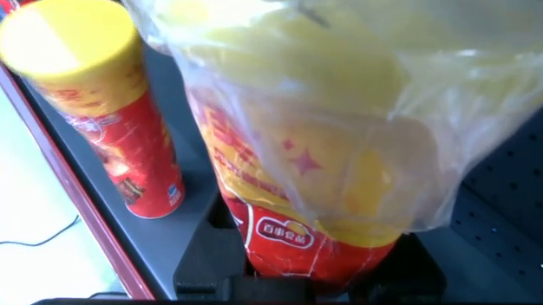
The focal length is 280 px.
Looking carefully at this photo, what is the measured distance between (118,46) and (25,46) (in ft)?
0.160

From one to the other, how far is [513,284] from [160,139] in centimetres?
42.1

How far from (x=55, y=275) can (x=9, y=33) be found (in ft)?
4.924

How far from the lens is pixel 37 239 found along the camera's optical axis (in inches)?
51.74

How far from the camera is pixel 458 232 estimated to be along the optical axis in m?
0.359

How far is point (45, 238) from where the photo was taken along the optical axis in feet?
4.313

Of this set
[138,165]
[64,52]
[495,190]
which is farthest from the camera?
[495,190]

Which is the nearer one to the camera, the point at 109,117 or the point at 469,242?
the point at 109,117

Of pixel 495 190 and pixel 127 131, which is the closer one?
pixel 127 131

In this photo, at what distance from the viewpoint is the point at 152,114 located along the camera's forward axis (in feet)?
0.649

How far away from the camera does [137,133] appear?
19.2 centimetres

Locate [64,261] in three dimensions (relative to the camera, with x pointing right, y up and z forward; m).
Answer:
(-0.951, -0.500, 1.277)

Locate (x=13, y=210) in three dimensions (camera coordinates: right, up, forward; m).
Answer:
(-1.275, -0.289, 1.370)

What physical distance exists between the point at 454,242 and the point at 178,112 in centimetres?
41.2

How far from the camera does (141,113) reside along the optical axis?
187 mm

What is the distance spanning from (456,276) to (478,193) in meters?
0.102

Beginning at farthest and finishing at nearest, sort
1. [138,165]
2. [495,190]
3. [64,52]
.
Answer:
[495,190], [138,165], [64,52]

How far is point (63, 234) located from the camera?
52.55 inches

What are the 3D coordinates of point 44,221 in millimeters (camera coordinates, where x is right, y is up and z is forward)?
(-1106, -336, 1353)

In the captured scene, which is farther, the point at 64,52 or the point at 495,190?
the point at 495,190

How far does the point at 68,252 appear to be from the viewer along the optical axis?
1296 mm

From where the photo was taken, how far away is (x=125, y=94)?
168mm

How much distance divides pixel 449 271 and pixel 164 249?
1.099ft
